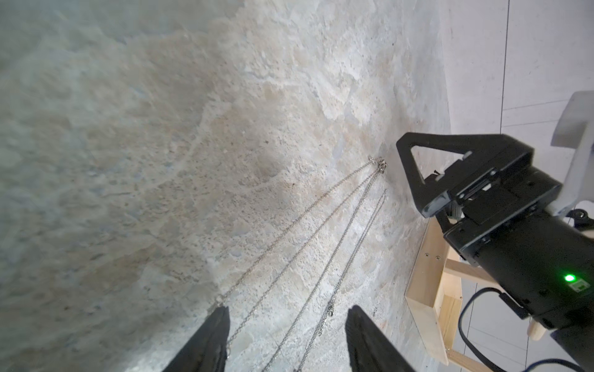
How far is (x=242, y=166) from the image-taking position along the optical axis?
0.363 ft

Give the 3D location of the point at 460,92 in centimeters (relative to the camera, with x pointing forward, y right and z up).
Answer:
(39.9, 33.2, 18.5)

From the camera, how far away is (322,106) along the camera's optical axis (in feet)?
0.488

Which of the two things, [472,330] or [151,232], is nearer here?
[151,232]

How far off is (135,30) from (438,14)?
37.7 centimetres

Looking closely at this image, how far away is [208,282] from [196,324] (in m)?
0.019

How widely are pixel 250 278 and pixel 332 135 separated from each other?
0.363 feet

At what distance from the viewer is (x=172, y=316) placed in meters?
0.094

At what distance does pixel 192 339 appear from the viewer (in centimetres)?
7.2

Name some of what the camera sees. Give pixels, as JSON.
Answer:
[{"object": "chain strands", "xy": [330, 259]}]

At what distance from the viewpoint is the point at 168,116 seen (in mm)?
86

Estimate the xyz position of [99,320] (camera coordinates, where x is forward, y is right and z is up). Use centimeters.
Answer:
(7.7, -7.0, -4.4)

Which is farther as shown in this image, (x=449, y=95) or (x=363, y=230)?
(x=449, y=95)

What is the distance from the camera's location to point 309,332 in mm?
163

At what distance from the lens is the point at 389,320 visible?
277 millimetres

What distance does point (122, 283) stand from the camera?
81 millimetres

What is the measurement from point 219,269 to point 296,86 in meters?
0.110

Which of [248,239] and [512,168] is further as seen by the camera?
[512,168]
